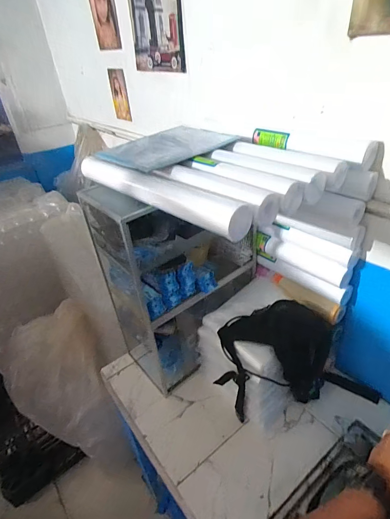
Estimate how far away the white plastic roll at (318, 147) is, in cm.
73.8
